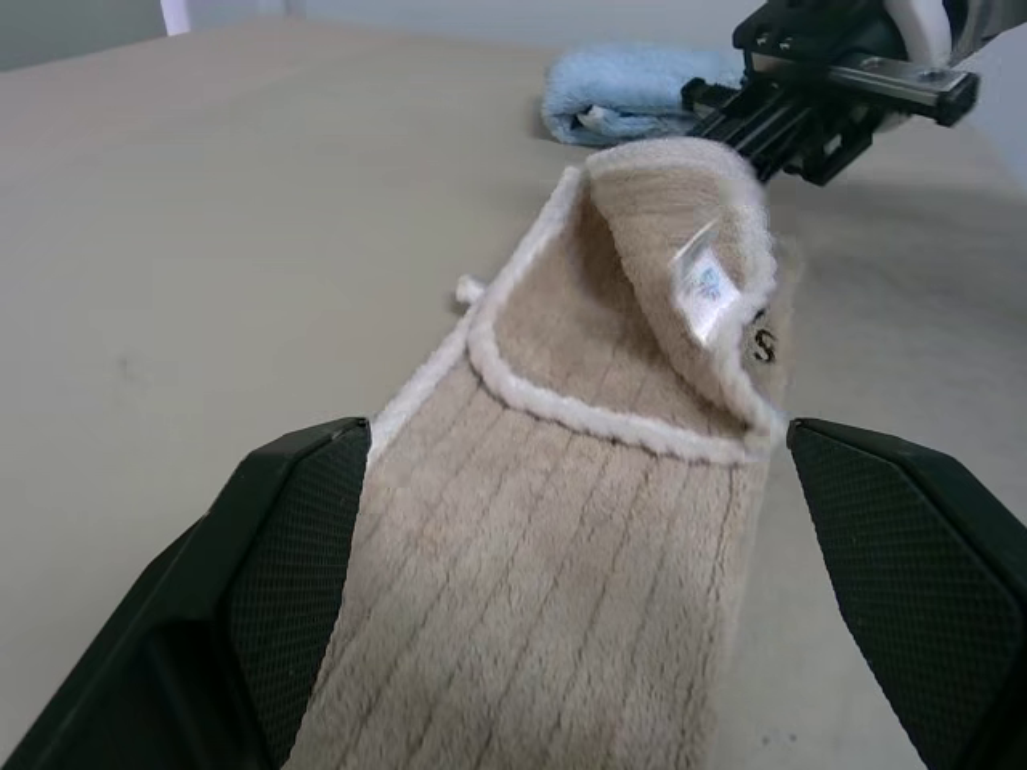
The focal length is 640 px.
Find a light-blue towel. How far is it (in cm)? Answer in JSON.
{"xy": [612, 95], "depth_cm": 41.2}
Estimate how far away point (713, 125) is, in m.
0.24
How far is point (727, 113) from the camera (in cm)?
24.0
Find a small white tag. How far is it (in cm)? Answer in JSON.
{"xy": [703, 287], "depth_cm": 21.0}
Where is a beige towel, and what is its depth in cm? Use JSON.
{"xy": [568, 472], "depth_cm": 18.5}
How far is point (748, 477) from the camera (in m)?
0.19
